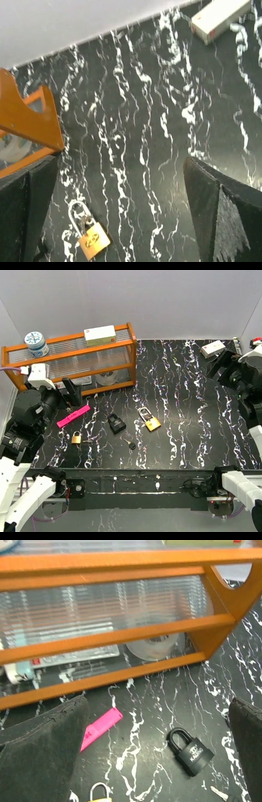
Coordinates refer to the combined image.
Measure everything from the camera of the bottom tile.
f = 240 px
How far sideways must you move the gripper to be aligned with the black padlock seen at column 190, row 751 in cm? No need to be exact. Just the number. Use signs: + is right. Answer: 5
How far the fingers are from the pink strip seen at column 100, row 727 in cm? No need to be exact. Just the number. Answer: 31
How far is the black padlock seen at column 190, row 751 in front of your fingers, counting only the direction they point in cm? No need to be exact. Just the number. Answer: 8
